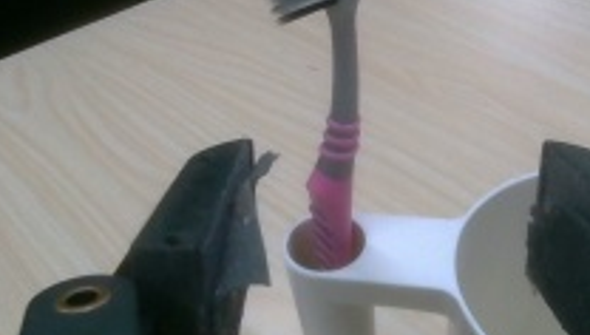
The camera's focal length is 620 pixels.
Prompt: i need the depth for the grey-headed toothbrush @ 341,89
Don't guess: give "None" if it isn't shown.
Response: 0.133 m from the camera.

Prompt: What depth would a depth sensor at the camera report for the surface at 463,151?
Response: The camera is 0.321 m from the surface at 463,151.

